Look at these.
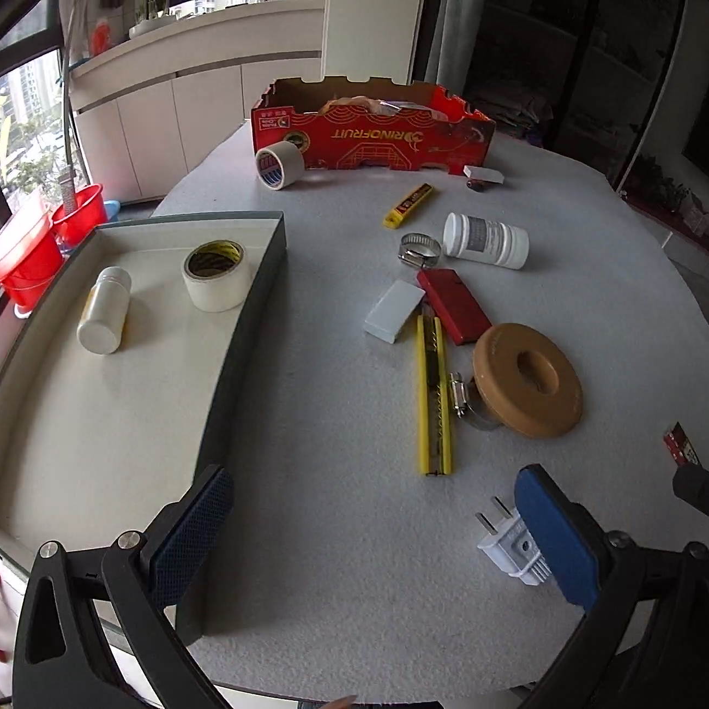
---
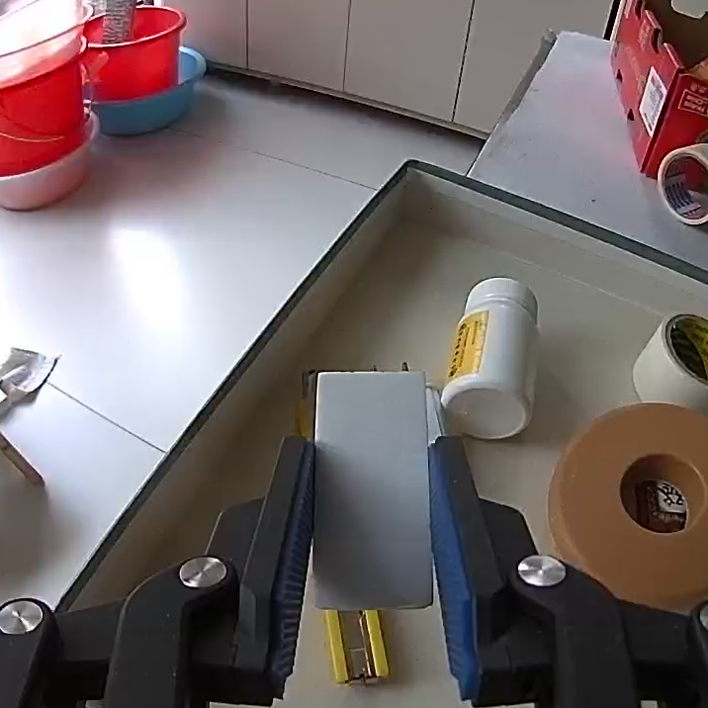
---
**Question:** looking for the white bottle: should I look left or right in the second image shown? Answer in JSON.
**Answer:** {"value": "right"}

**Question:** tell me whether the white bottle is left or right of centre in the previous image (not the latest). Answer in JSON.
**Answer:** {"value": "left"}

